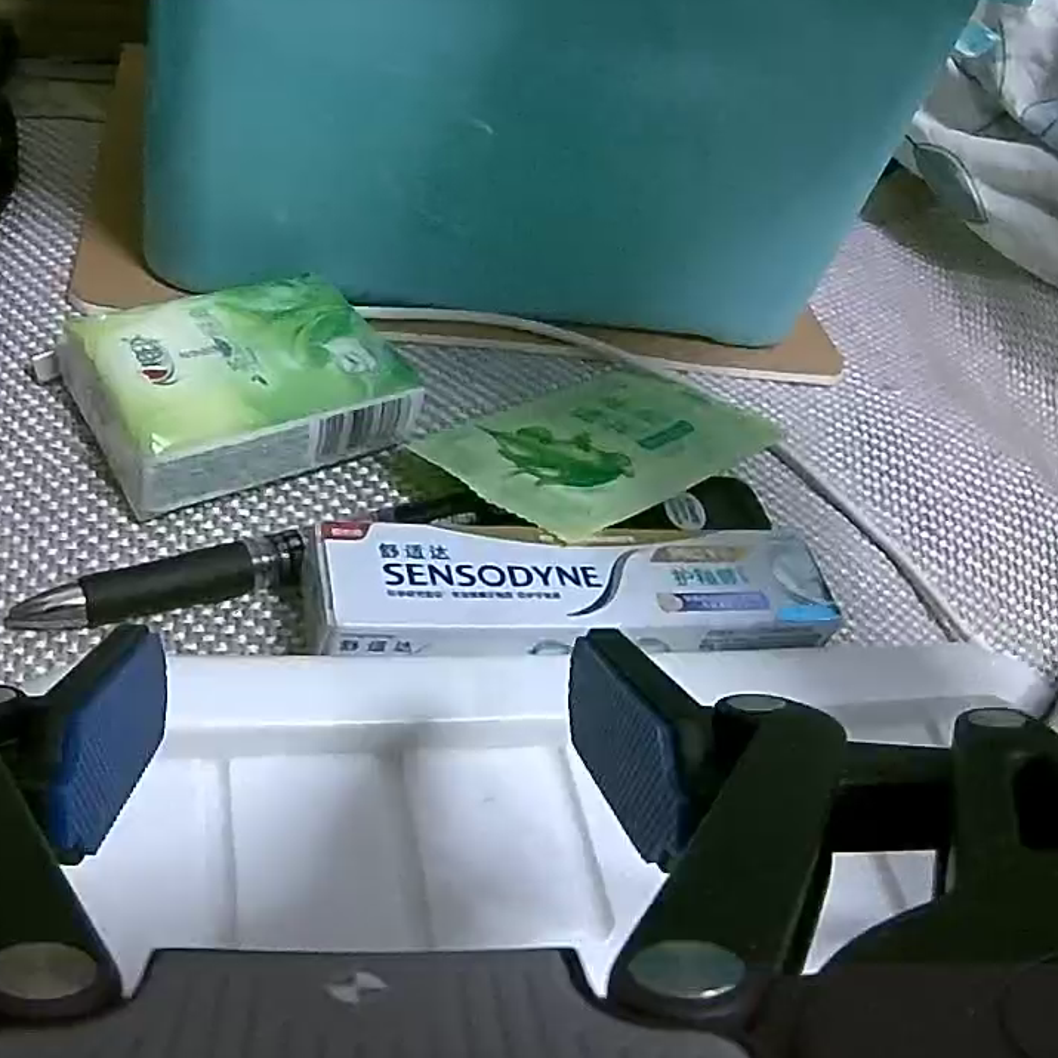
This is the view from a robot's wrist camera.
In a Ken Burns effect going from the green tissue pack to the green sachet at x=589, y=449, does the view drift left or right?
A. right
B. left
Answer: A. right
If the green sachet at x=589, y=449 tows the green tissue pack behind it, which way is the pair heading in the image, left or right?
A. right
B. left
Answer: A. right
